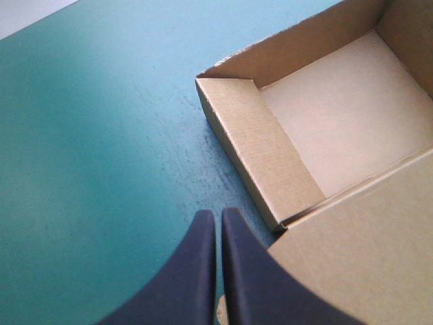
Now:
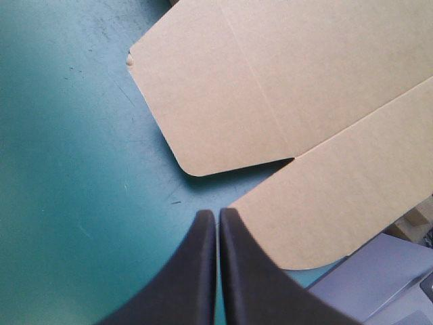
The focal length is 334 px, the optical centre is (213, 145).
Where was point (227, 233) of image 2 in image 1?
on the gripper
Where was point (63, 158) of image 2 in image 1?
out of view
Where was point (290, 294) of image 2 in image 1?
on the gripper
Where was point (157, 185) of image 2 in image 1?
out of view
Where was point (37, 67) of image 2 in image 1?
[129, 254]
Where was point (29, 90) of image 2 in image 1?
[123, 279]
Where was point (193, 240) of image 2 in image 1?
on the gripper
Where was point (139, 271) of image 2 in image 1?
out of view
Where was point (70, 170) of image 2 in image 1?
out of view
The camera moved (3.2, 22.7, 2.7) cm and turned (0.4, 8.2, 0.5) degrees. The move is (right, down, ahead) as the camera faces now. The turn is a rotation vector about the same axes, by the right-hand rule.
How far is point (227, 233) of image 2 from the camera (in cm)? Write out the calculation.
In image 1: it moves with the camera, so can't triangulate
Depth by eye: about 9.7 cm
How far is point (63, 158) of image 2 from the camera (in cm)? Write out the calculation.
In image 1: out of view, so can't triangulate
Depth by eye: about 33.8 cm
